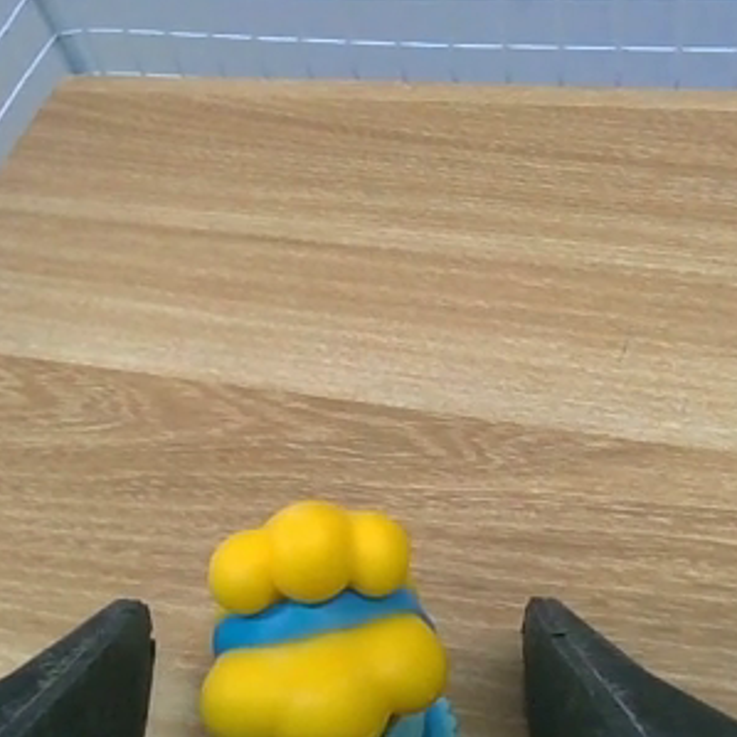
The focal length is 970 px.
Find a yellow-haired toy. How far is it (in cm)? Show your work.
Location: (331, 664)
Edges: (215, 659), (447, 659)
Apparent span = 447 - 215 = 232 px
Physical span ≈ 2.7 cm
Distance from the camera = focal length × physical span / apparent span = 970 × 2.7 / 232 = 11.3 cm
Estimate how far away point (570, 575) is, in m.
0.158
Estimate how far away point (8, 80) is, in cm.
25.0
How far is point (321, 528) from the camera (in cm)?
10.9
